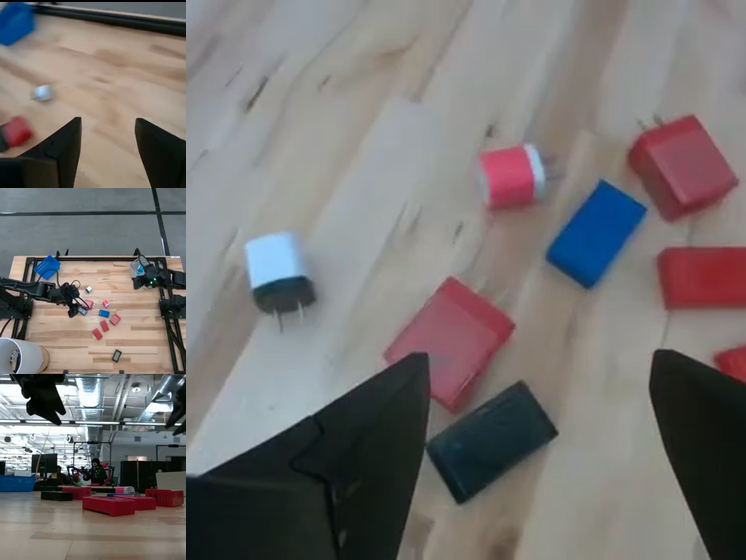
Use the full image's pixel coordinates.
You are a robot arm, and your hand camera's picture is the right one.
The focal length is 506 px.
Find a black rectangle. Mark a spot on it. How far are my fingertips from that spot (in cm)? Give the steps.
Where the fingertips would meet: at (548, 373), depth ~ 11.0 cm
Black rectangle: at (491, 440), depth ~ 25.3 cm
Forward = object depth - fingertip depth = 25.3 - 11.0 = 14.3 cm
Right of the fingertips ~ -1.5 cm
Down from the fingertips ~ 5.9 cm
Distance = sqrt(forward**2 + right**2 + down**2) = sqrt(14.3**2 + (-1.5)**2 + 5.9**2) = 15.5 cm
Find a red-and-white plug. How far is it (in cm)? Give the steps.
Pixel: (512, 177)
Edge pixels: (486, 181), (544, 171)
Size in pixels = sqrt((544 - 486)**2 + (181 - 171)**2) = 59 px
Real size ~ 3.5 cm
Depth = focal length * real size / size in pixels = 506 * 3.5 / 59 = 30.0 cm
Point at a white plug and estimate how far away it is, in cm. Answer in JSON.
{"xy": [281, 273], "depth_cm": 25.9}
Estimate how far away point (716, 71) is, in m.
0.38
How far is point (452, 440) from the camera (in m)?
0.25
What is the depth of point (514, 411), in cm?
25.9
